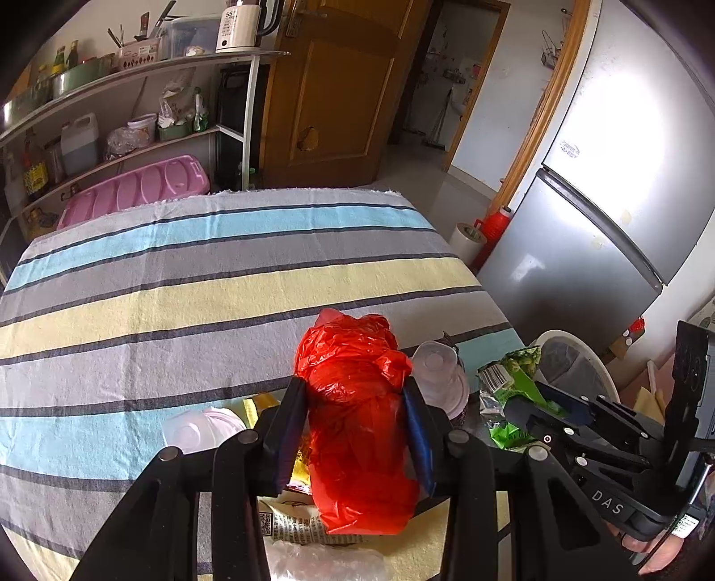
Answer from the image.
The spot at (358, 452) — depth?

92 millimeters

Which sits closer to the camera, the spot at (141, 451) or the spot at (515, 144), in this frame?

the spot at (141, 451)

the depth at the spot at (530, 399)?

141 millimeters

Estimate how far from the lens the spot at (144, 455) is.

109 millimeters

